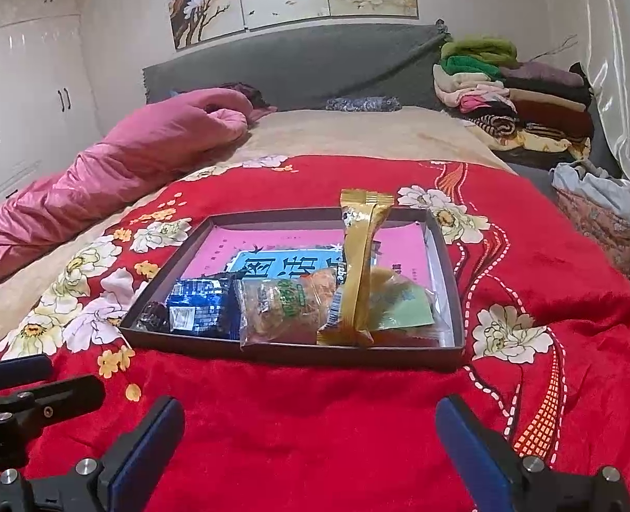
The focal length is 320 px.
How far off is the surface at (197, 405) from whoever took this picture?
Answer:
It's roughly 21.1cm from the lens.
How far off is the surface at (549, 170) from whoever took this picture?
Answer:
It's roughly 127.6cm from the lens.
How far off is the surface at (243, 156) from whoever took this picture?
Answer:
It's roughly 91.2cm from the lens.
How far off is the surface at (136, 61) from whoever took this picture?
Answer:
It's roughly 200.6cm from the lens.
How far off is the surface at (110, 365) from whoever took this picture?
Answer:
It's roughly 24.1cm from the lens.
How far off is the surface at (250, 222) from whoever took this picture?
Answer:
It's roughly 43.6cm from the lens.
